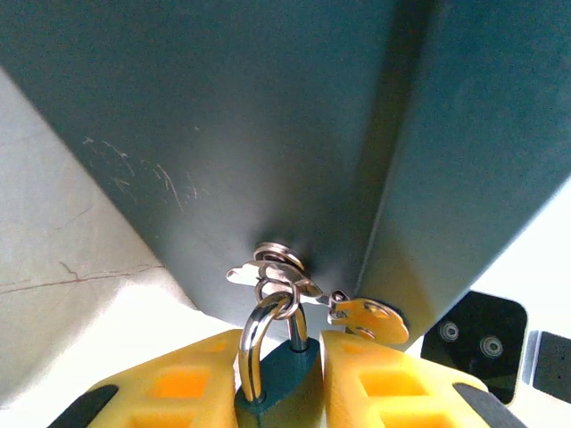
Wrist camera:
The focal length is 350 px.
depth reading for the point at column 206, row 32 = 4 cm
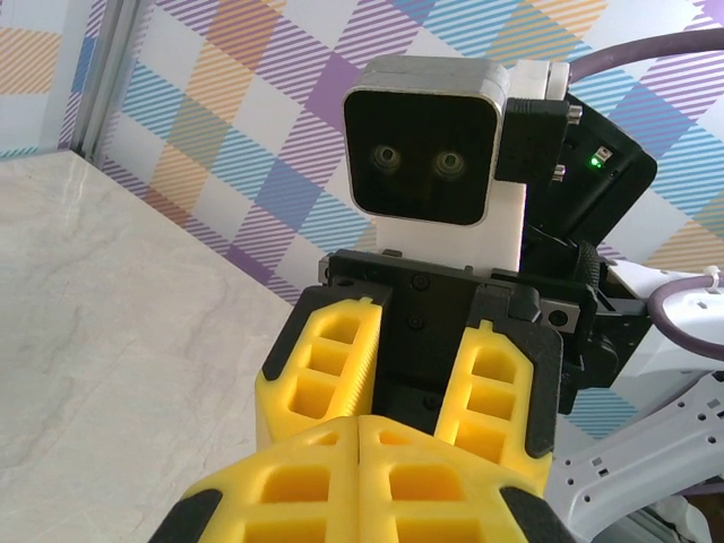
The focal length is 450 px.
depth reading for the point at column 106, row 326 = 49 cm
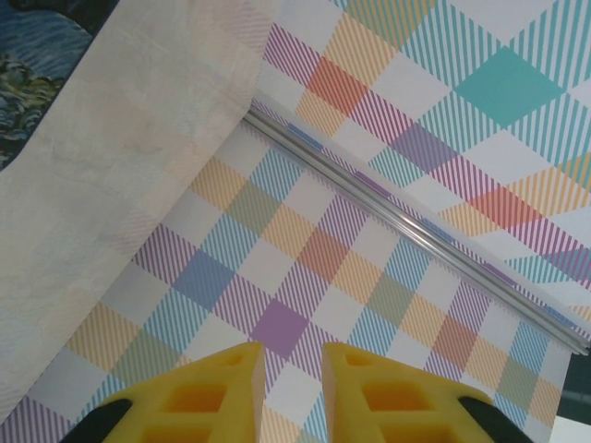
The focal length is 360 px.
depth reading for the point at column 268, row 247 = 74 cm
